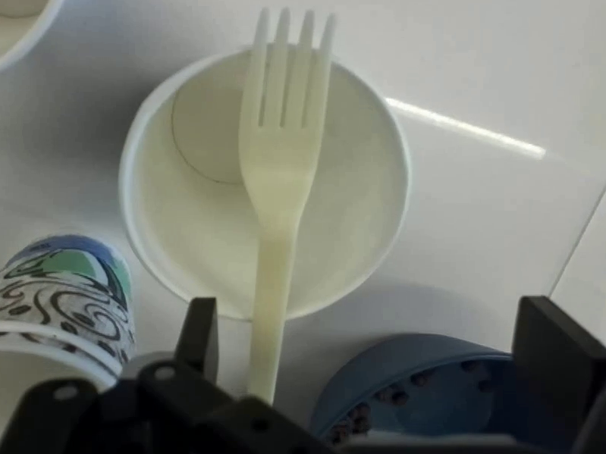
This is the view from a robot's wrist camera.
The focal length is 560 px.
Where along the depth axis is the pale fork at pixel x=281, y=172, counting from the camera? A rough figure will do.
Estimated at 16 centimeters.
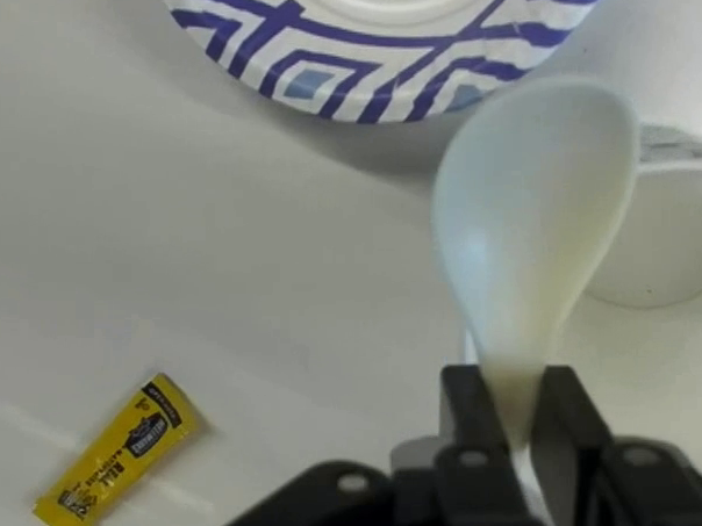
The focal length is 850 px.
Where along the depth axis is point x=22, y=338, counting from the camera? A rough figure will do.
Estimated at 37 centimeters.
